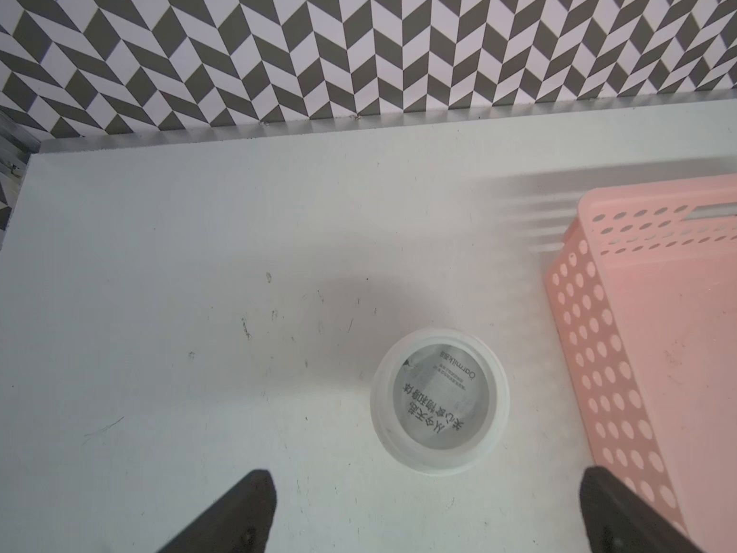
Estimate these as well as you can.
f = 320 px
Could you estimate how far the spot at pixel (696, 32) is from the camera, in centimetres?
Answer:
~28.6 centimetres
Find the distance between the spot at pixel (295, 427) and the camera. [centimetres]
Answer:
~23.0 centimetres
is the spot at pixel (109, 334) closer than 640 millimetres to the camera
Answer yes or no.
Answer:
yes
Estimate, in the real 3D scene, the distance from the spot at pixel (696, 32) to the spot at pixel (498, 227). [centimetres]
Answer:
~27.3 centimetres
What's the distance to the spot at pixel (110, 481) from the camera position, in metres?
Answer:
~0.229 metres
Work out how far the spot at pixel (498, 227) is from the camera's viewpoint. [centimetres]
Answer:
~28.3 centimetres
